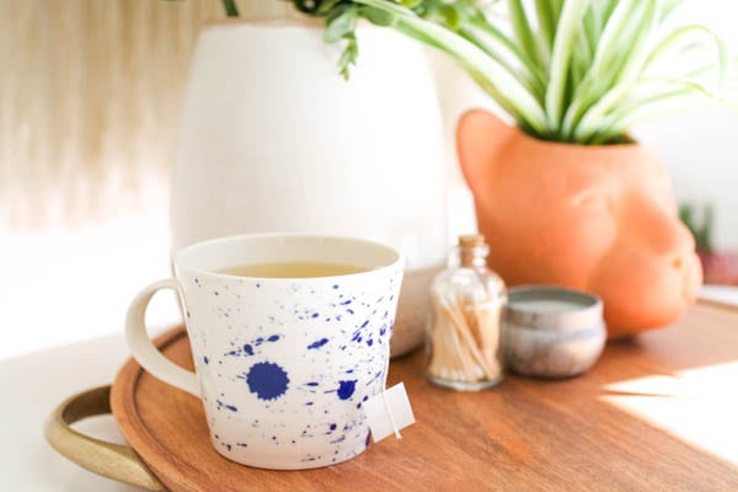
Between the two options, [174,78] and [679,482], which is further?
[174,78]

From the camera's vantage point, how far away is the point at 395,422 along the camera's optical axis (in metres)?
0.41

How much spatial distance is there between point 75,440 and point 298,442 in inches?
5.1

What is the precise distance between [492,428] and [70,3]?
0.48 m

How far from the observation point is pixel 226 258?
44cm

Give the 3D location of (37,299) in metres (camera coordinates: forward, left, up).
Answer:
(0.68, 0.29, -0.05)

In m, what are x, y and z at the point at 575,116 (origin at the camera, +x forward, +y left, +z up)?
(0.59, -0.16, 0.10)

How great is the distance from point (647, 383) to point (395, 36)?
288 millimetres

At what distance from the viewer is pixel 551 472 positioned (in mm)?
391

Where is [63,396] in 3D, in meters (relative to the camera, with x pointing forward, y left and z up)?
(0.58, 0.23, -0.11)

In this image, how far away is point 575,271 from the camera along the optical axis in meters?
0.58

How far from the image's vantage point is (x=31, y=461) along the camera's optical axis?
18.5 inches

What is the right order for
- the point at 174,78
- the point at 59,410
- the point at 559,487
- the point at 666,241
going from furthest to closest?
the point at 174,78 > the point at 666,241 > the point at 59,410 > the point at 559,487

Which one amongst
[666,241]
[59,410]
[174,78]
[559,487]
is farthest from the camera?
[174,78]

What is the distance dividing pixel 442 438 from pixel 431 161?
0.67 ft

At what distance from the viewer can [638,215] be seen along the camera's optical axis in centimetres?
57

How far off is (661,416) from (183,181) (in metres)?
0.34

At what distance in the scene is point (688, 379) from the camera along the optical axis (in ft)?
1.72

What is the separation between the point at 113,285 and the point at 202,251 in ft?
1.08

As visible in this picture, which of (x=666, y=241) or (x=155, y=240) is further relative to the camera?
(x=155, y=240)

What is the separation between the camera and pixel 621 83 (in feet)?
1.82

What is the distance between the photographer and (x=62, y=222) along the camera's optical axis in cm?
67
